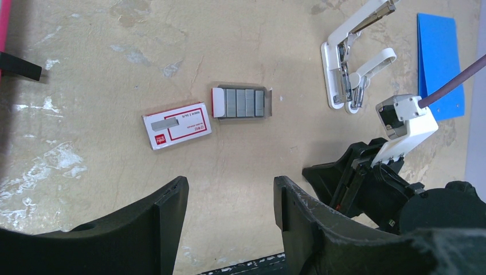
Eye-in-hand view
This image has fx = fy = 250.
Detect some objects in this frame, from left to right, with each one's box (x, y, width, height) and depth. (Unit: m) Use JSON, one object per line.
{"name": "white red staple box", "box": [142, 103, 69, 47], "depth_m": 0.261}
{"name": "open box of staples", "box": [212, 85, 60, 35], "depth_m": 0.305}
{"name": "white stapler", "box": [321, 0, 78, 113], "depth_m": 0.378}
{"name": "blue paper", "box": [417, 14, 48, 107], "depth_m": 0.534}

